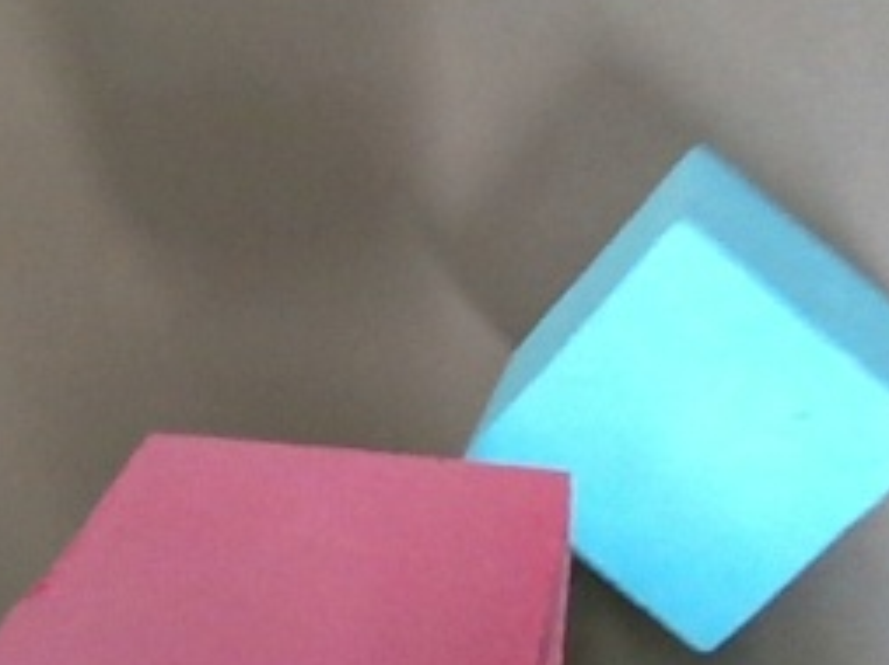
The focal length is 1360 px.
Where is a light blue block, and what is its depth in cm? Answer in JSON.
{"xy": [729, 397], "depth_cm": 23.0}
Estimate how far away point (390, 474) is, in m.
0.169
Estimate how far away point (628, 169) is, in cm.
28.1
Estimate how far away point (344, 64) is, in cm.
28.8
